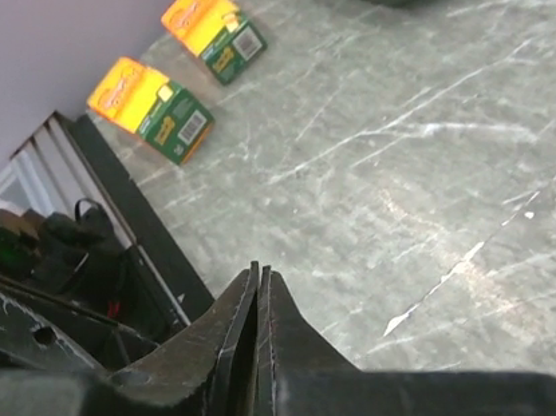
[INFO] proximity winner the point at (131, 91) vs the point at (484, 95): The point at (484, 95).
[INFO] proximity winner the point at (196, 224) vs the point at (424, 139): The point at (424, 139).
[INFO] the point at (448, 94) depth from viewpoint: 49.9 cm.
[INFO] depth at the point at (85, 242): 49.5 cm.
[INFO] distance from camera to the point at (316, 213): 50.9 cm.
